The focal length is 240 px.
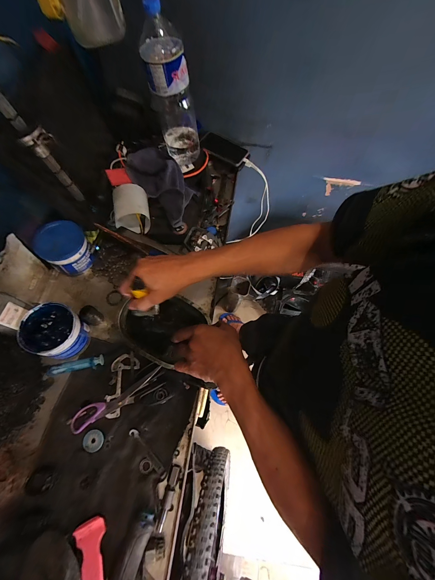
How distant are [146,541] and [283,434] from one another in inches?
12.24

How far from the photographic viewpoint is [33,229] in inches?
20.88

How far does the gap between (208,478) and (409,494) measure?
742 millimetres

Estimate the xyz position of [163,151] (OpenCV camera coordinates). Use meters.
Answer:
(-0.165, -0.424, 0.730)

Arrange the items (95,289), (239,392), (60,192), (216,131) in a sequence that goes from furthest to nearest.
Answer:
(216,131) → (95,289) → (60,192) → (239,392)

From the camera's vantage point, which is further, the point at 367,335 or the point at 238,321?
the point at 238,321

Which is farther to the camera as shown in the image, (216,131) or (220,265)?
(216,131)

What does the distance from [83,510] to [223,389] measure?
0.34 metres

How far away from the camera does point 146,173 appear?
25.51 inches

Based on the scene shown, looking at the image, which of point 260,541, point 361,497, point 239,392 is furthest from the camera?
point 260,541

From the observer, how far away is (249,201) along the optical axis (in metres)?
1.03

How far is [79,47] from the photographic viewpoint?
1.652 feet

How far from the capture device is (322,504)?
28.6cm

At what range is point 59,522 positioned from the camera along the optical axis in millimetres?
416

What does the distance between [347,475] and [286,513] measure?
147mm

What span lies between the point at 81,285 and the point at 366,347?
2.034ft

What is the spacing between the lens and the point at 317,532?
27.6 centimetres

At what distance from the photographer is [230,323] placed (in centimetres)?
138.1

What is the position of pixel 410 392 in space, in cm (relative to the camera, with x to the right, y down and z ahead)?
(15.2, 8.1, 18.7)

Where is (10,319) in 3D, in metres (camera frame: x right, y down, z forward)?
(-0.391, 0.055, 0.451)

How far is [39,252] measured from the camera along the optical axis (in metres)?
0.53

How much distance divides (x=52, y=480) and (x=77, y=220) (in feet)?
1.77
